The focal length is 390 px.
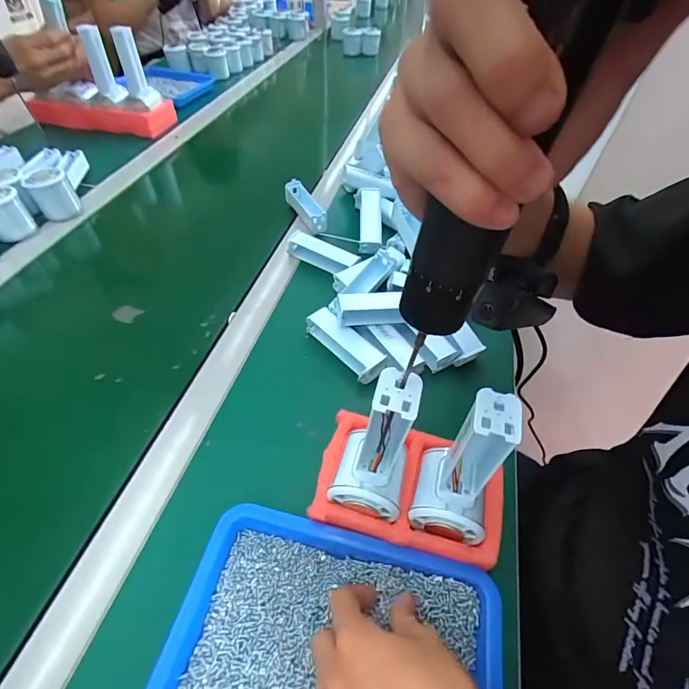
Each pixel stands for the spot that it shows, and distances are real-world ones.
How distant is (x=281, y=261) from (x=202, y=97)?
755 mm

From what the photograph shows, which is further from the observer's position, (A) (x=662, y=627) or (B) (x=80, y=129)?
(B) (x=80, y=129)

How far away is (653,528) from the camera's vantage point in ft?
0.93

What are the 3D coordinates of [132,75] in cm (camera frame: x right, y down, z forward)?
(-42.0, -53.3, 78.0)

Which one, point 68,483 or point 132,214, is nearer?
point 68,483

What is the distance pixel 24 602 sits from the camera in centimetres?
72.6

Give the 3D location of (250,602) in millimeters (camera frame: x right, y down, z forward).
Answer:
(-69, 189, 288)

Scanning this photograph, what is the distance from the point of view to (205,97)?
105.3 centimetres

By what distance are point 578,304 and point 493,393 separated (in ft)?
0.51

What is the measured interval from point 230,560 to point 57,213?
1.919ft

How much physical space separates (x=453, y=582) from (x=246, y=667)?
15.6 centimetres

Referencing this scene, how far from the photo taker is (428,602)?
0.950 ft

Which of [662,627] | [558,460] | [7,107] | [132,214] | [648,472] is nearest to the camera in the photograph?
[662,627]

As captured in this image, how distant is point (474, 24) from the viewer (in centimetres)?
10.1

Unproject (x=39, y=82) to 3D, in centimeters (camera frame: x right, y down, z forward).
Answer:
(-56.4, -48.5, 72.7)

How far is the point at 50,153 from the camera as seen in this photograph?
68.2cm

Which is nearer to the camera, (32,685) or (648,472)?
(648,472)

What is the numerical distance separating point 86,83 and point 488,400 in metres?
1.04

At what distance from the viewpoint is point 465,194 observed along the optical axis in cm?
12.6

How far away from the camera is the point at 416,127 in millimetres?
128

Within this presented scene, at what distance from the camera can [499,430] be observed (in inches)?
8.54

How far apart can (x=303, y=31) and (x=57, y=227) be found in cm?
135.1

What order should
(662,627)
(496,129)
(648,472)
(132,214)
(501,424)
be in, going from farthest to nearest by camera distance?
1. (132,214)
2. (648,472)
3. (662,627)
4. (501,424)
5. (496,129)
